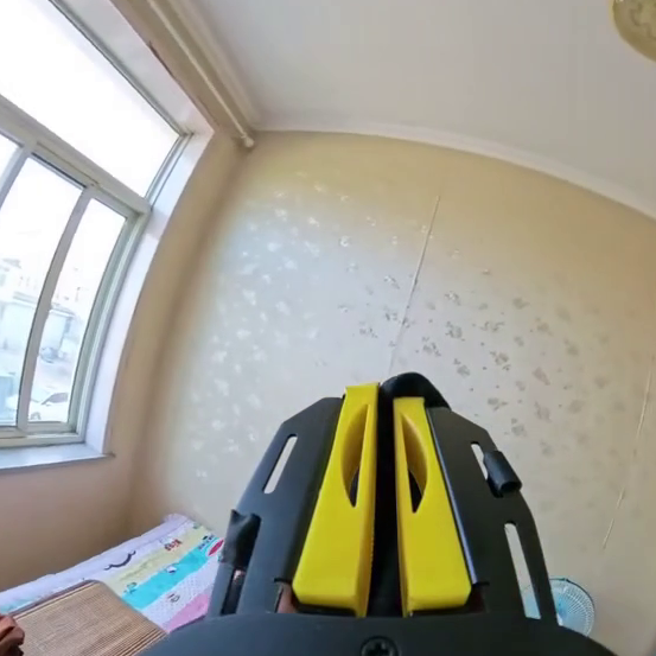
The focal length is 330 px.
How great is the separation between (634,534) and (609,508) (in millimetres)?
243

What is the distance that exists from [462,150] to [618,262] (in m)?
1.163

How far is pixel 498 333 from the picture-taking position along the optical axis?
1515 millimetres

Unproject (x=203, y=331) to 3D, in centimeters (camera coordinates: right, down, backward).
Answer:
(-74.3, 0.3, -193.7)

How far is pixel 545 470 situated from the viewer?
1261 millimetres

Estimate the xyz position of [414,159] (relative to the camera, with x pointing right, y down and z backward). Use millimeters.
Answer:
(501, -1077, -1936)

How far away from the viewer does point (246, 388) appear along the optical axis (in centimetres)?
177.8

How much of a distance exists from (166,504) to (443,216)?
2.319 meters

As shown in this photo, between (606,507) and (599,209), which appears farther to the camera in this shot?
(599,209)

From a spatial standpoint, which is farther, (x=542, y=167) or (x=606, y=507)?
(x=542, y=167)

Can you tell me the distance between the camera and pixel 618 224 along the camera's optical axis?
1.462 metres

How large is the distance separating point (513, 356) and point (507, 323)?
0.571 feet

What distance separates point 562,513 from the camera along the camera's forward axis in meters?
1.164

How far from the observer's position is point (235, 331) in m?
1.883

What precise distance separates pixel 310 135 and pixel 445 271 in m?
1.345

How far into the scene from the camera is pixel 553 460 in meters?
1.261

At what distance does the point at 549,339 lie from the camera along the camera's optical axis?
1.431 m

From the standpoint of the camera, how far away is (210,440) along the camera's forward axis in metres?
1.717

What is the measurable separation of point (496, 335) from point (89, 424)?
2254mm

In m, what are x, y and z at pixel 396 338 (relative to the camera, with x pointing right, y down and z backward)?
(0.345, 0.050, -1.652)
